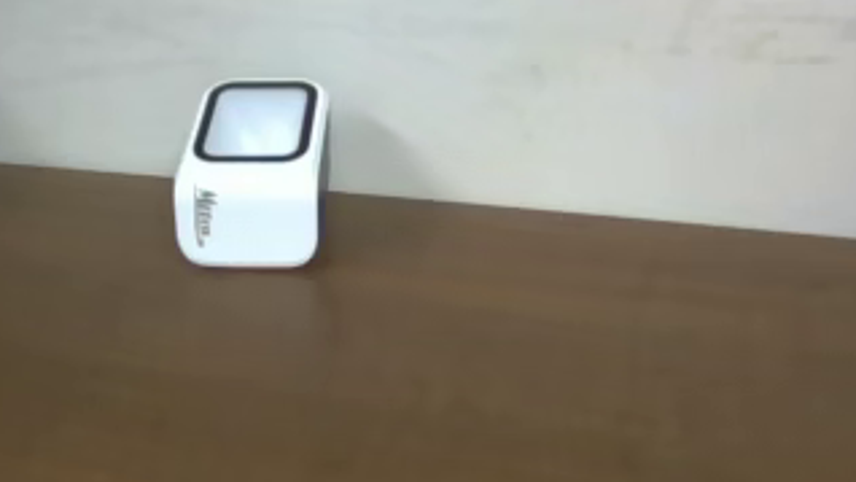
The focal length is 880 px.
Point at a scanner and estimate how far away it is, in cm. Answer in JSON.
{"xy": [254, 176], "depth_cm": 53.4}
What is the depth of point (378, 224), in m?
0.605
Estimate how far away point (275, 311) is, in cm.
50.8
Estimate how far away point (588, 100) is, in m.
0.574
